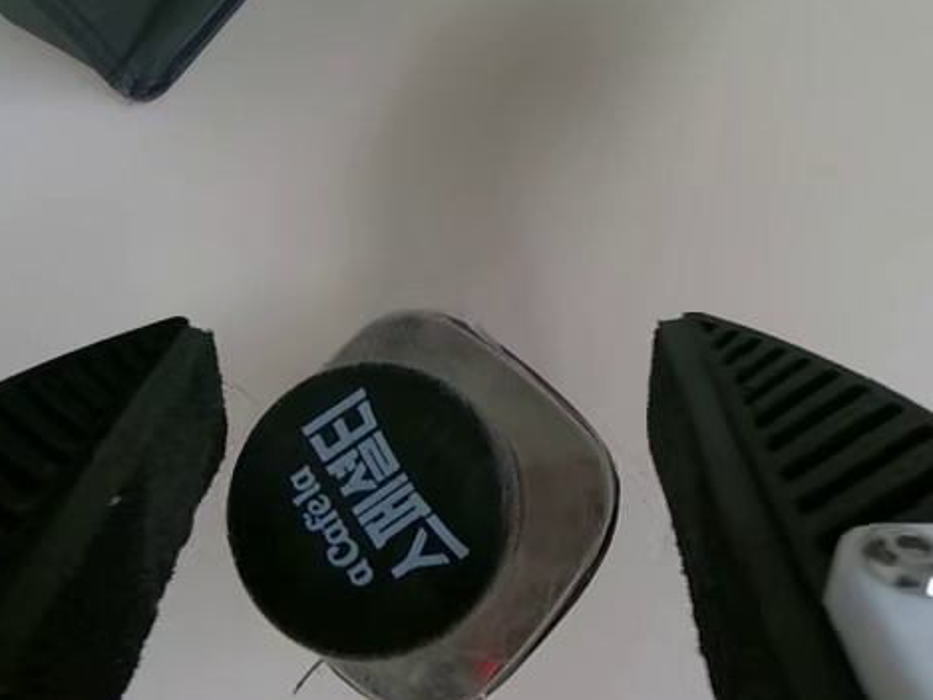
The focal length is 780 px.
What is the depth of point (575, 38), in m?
0.299
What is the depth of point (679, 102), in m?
0.290
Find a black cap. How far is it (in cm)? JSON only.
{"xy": [371, 504], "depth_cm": 10.3}
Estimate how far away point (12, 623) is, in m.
0.068
